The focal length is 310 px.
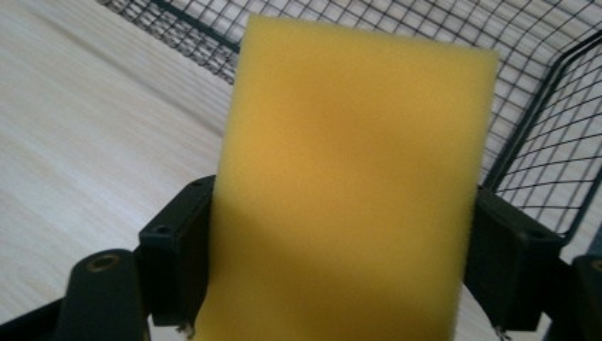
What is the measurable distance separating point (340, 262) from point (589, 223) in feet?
0.728

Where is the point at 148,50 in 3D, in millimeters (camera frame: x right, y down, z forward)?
(-112, -90, 227)

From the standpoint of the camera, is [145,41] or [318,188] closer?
[318,188]

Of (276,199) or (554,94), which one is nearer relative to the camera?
(276,199)

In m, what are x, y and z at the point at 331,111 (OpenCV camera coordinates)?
(0.008, -0.015, 0.076)

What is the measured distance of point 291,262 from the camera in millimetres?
78

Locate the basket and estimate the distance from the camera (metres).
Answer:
(538,93), 0.216 metres

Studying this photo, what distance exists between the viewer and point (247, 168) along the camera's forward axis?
7.8 cm

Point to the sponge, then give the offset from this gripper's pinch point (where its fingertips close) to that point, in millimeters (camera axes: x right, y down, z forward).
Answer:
[355,192], offset (5, -3, -36)

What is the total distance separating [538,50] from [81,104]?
334mm

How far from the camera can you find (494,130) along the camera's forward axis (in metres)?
0.214

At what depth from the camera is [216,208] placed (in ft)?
0.266

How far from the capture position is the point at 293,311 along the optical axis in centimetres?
7.9

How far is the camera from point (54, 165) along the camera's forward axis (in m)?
0.219

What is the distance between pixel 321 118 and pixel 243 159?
2.2cm

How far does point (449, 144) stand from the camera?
0.075 m

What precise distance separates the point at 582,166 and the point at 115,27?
0.345 m

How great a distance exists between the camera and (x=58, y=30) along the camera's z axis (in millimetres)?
233

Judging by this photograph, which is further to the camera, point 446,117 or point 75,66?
point 75,66
